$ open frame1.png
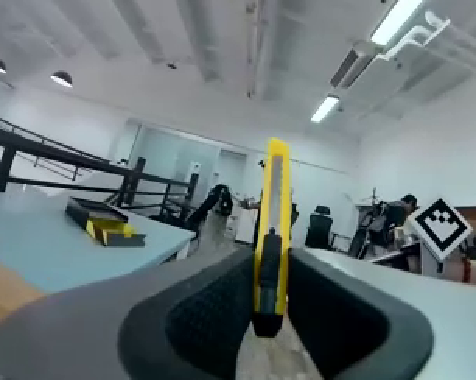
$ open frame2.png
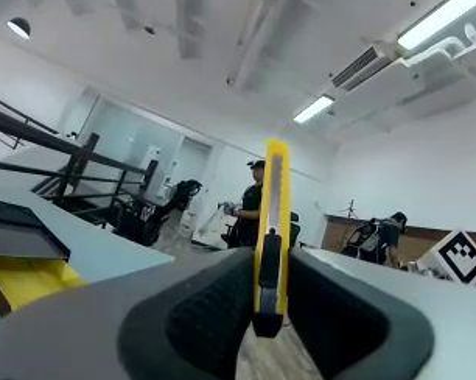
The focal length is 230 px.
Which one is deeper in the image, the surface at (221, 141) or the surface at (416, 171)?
The surface at (221, 141)

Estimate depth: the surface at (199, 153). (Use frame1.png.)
Around 20.4ft

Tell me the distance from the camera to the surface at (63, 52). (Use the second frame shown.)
Around 13.1ft

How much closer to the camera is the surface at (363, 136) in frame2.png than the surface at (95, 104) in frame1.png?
3.8ft

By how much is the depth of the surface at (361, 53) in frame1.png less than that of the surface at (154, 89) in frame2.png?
8.2ft

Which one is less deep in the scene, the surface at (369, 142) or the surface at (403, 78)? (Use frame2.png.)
The surface at (403, 78)

